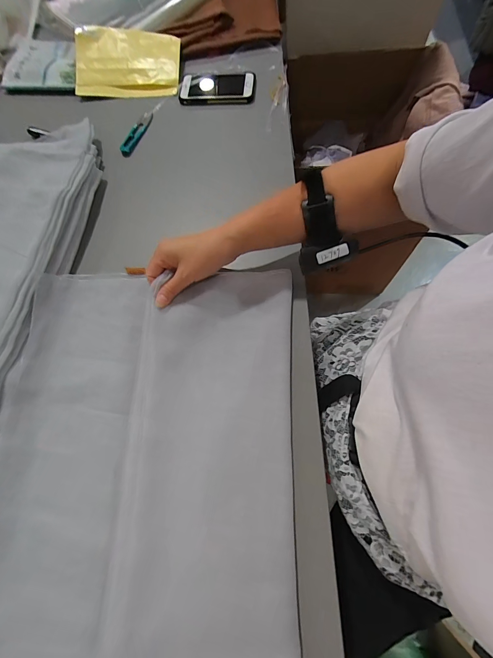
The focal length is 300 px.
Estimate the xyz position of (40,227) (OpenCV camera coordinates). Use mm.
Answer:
(-300, -148, 443)

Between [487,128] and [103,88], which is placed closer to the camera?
[487,128]

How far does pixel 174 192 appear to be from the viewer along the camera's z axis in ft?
2.02

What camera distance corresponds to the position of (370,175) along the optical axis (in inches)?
13.07

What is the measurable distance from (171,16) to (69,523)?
35.04 inches

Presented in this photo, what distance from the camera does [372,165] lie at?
1.090 ft

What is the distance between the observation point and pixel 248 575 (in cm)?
31.9

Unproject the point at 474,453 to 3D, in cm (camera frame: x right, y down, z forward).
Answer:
(13.7, 7.5, 18.3)

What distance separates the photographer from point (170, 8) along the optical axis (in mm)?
594

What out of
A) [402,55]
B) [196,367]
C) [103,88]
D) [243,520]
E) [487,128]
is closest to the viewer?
[487,128]

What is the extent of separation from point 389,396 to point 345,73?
2.786ft

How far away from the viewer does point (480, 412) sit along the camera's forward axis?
0.586ft

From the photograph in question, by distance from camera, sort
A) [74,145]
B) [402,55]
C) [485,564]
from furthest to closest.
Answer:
1. [402,55]
2. [74,145]
3. [485,564]

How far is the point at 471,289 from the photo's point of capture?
0.643ft

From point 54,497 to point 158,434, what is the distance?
15.1 centimetres

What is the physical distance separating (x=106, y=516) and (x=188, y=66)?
29.86 inches

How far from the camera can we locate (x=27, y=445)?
15.08 inches

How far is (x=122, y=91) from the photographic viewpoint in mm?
570

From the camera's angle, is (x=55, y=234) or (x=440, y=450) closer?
(x=440, y=450)

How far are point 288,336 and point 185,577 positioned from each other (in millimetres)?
290

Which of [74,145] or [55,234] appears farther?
[74,145]

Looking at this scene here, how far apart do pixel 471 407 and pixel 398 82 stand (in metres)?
0.94

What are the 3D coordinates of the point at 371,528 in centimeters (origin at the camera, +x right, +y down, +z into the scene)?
(14.6, 23.4, 35.7)
